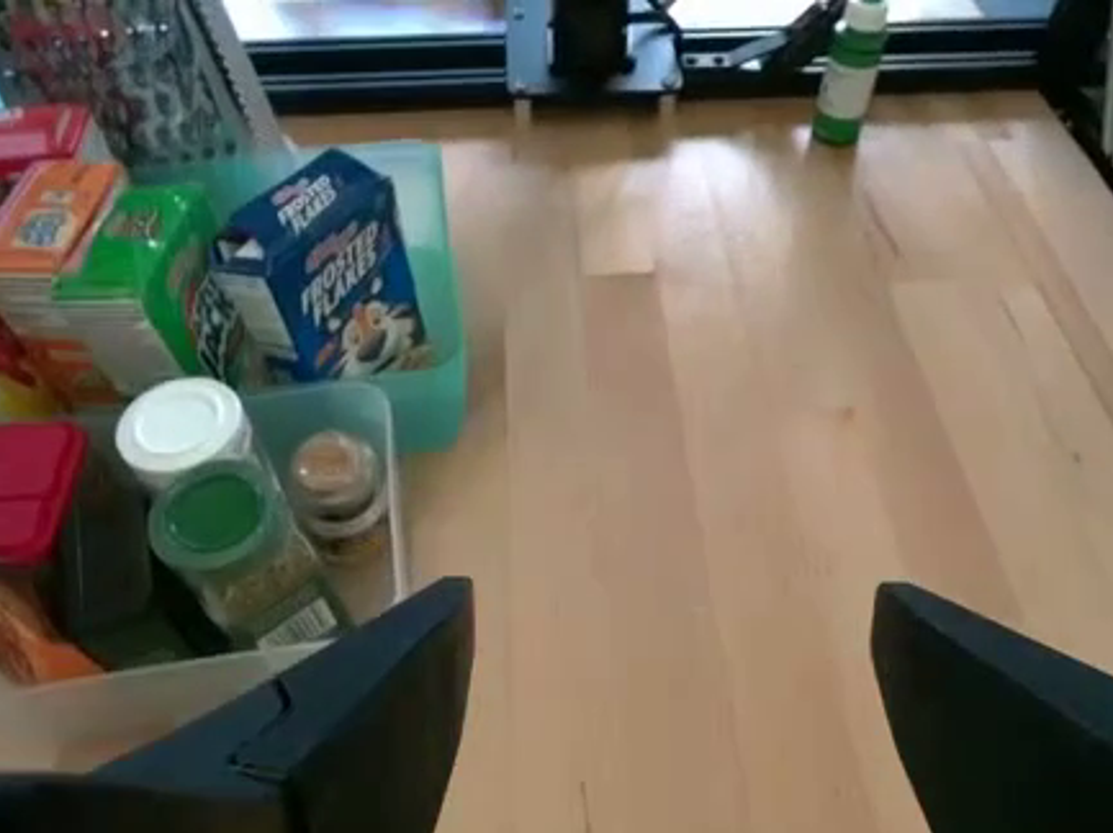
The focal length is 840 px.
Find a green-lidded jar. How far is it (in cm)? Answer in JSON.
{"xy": [230, 541], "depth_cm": 27.7}
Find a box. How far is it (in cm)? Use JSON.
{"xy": [314, 278], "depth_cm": 36.1}
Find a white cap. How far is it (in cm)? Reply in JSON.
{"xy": [183, 425], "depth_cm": 30.3}
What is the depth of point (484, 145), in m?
0.595
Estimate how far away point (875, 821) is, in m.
0.330
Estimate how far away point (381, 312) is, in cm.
40.5
